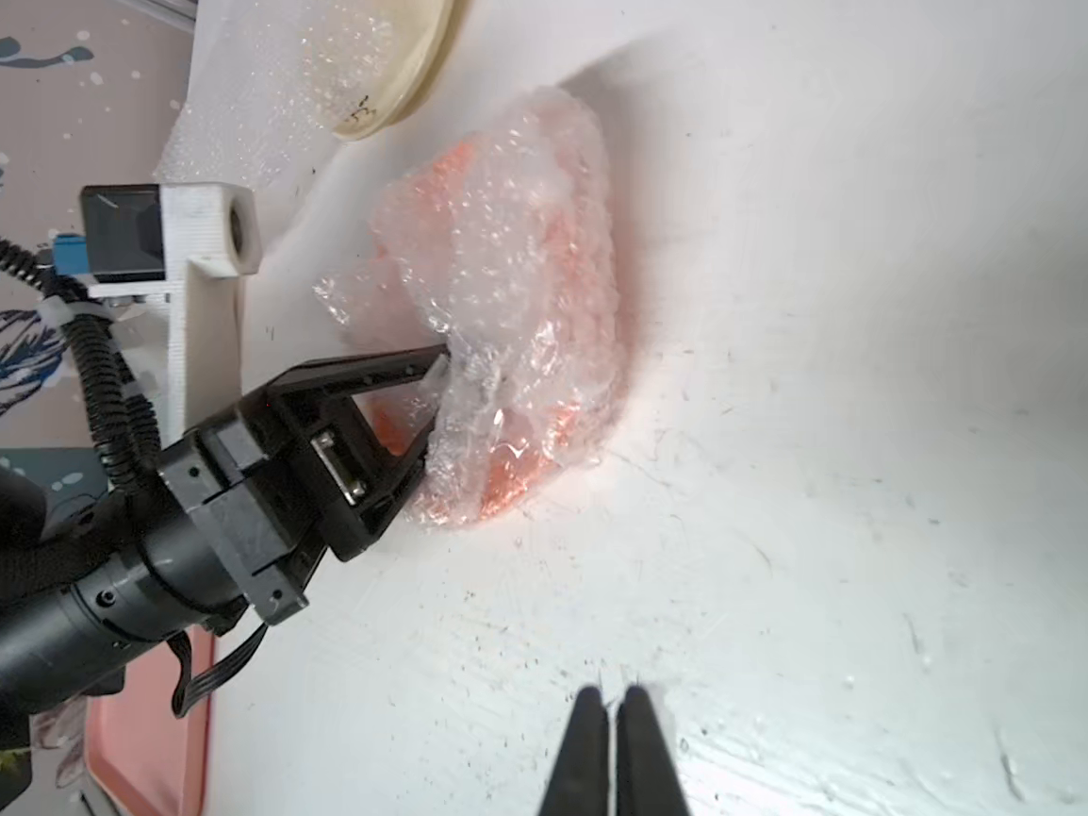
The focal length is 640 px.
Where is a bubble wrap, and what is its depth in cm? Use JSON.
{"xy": [491, 271], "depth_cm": 21.7}
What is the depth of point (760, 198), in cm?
20.0
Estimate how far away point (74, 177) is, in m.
0.644
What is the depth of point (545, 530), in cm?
24.6
